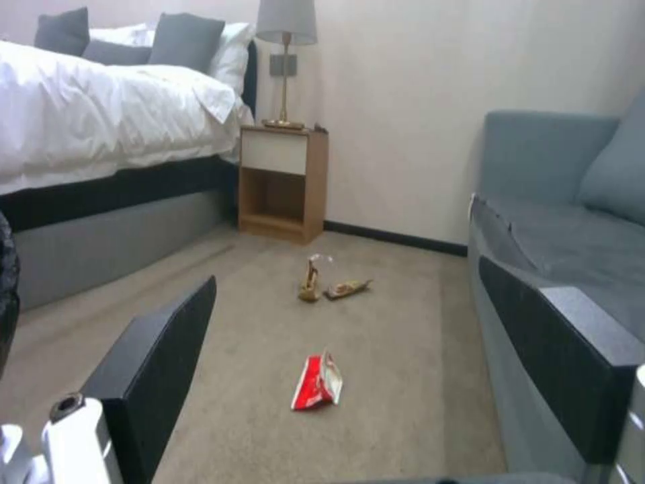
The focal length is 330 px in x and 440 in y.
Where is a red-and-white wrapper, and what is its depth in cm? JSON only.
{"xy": [321, 380], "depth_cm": 73.1}
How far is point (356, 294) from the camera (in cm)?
124.9
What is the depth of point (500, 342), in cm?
67.1
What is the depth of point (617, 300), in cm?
41.5
